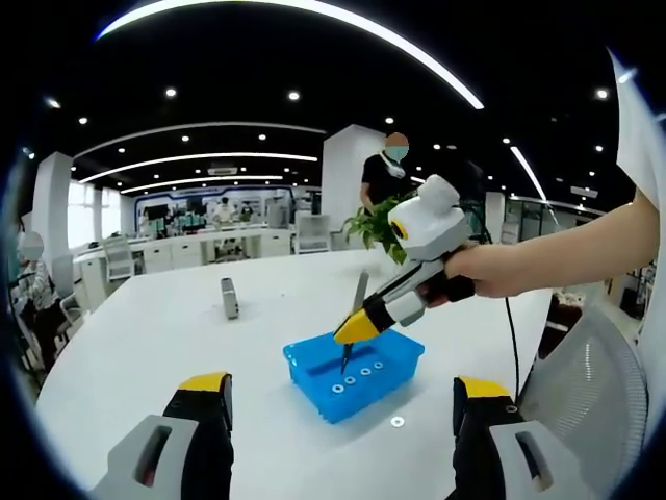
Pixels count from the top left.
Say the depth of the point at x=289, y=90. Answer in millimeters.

2104 mm

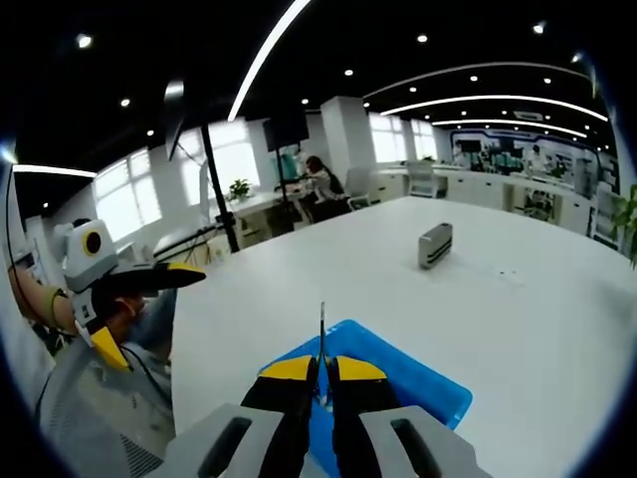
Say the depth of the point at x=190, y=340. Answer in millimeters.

303 mm

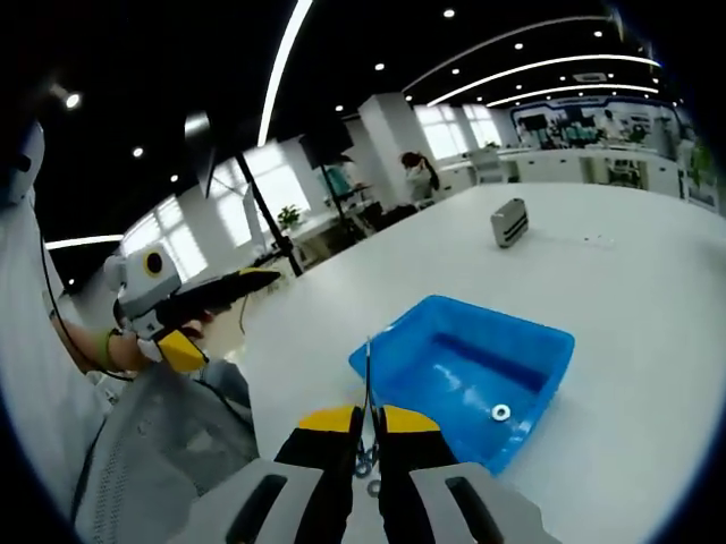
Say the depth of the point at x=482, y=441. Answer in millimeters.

140 mm

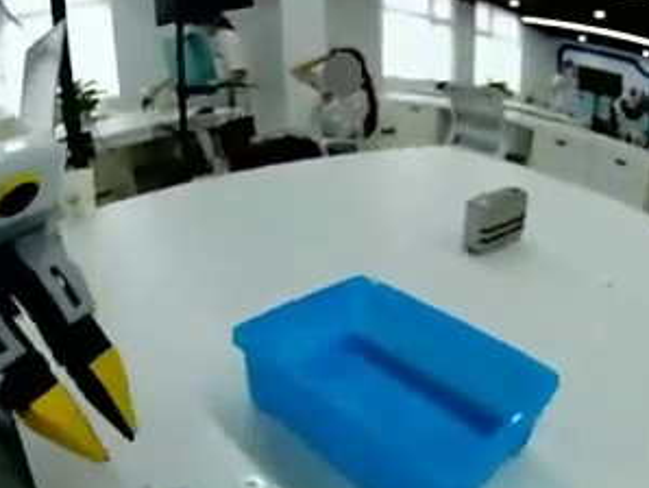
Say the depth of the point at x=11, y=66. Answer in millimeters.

3128 mm

